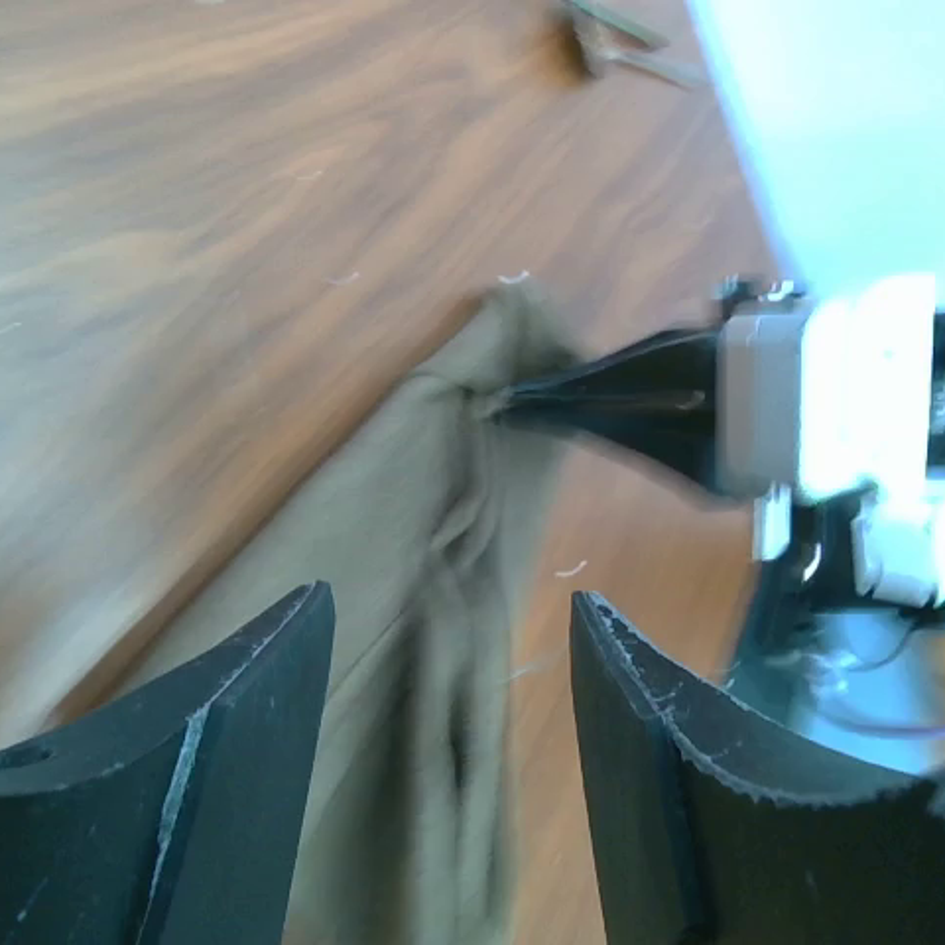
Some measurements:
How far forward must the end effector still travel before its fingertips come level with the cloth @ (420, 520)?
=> 10.2 cm along the approach axis.
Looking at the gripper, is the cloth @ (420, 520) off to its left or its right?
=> Left.
